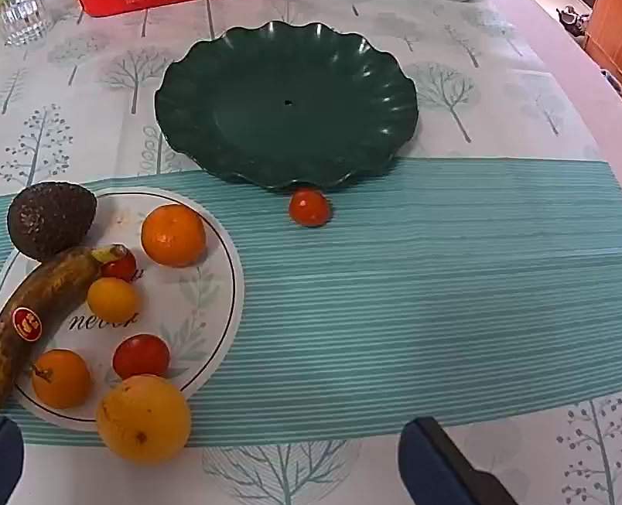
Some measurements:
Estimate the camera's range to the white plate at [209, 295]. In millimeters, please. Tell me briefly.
328mm or so.

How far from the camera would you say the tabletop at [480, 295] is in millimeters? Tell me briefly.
Depth: 341mm.

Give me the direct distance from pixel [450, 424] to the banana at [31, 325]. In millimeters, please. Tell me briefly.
That's roughly 291mm.

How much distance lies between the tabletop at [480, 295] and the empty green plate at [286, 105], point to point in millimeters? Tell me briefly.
They're about 240mm apart.

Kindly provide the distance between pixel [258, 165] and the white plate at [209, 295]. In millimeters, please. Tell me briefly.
Approximately 118mm.

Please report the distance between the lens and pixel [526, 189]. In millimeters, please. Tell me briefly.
Estimated at 402mm.

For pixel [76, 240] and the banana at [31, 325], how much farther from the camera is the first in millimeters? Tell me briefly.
By about 42mm.

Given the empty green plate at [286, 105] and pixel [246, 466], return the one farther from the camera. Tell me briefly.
Looks like the empty green plate at [286, 105].

